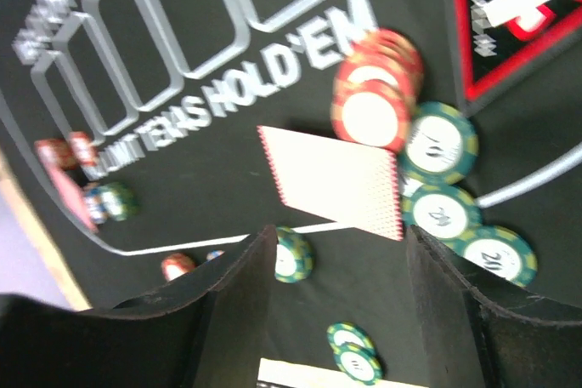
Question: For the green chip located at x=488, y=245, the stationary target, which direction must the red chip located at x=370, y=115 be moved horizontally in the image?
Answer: right

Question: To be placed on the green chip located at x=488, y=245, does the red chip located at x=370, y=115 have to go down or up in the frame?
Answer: down

